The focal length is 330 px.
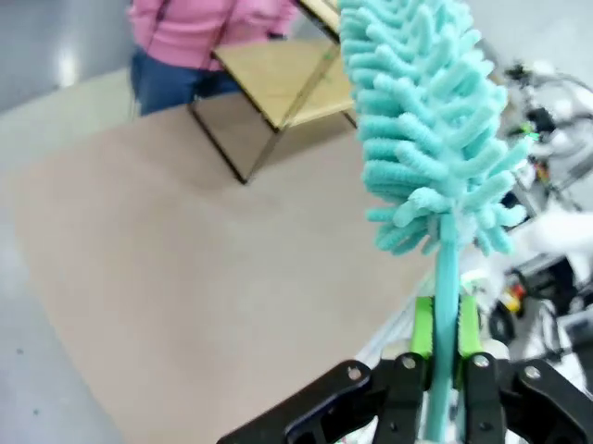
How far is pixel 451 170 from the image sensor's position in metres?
0.13

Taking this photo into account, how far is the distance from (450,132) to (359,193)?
853 millimetres

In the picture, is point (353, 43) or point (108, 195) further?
point (108, 195)

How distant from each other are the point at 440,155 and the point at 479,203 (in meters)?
0.03

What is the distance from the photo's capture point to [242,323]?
534mm

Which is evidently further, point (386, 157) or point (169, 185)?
point (169, 185)

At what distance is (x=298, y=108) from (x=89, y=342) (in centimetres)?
56.4

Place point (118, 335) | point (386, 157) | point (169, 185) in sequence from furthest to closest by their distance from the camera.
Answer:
point (169, 185), point (118, 335), point (386, 157)

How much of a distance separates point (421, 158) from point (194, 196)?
0.52 m

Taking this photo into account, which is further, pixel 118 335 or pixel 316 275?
pixel 316 275

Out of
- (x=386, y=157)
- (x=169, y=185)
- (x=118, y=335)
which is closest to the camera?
(x=386, y=157)

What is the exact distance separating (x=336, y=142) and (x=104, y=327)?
0.87 metres

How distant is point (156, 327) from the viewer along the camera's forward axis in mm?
435

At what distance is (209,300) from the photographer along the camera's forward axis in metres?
0.52

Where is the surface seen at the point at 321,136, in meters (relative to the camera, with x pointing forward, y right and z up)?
(0.993, 0.054, 0.317)

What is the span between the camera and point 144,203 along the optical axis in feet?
1.68

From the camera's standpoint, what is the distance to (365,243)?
2.888 ft

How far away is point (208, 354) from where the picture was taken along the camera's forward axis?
0.47 metres

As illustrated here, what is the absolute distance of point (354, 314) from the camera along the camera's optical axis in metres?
0.72

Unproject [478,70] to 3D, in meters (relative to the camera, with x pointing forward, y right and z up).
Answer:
(0.129, 0.083, 0.080)

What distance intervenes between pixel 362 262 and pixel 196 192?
44.5cm

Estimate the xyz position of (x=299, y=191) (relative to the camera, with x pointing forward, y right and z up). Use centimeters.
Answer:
(80.0, -0.9, 11.5)

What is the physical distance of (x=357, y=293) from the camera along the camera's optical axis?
2.501 ft
